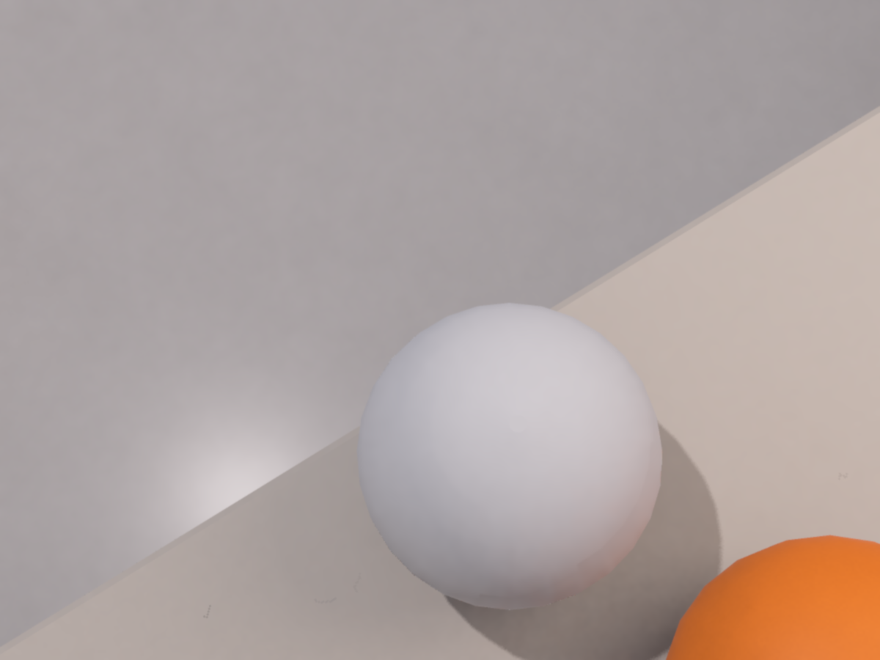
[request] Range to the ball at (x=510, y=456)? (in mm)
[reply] 218
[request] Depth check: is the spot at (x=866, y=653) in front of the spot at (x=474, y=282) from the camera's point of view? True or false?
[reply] true
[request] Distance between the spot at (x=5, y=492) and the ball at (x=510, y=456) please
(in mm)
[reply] 927
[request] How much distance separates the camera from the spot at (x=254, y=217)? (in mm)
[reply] 1116
